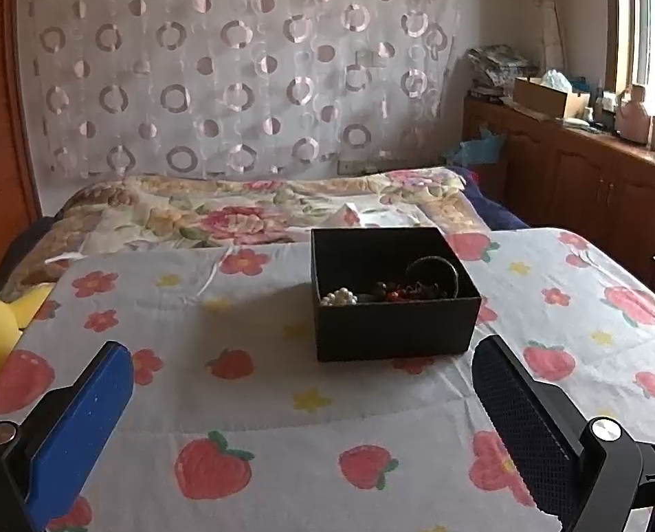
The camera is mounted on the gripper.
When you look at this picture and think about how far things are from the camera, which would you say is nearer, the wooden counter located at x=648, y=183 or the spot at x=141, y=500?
The spot at x=141, y=500.

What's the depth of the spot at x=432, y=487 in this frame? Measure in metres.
Around 0.224 metres.

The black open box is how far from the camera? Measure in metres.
Around 0.305 metres.

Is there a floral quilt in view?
Yes.

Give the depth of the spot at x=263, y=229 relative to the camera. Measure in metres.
Around 1.135 metres.

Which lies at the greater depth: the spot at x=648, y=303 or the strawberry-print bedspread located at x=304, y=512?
The spot at x=648, y=303.

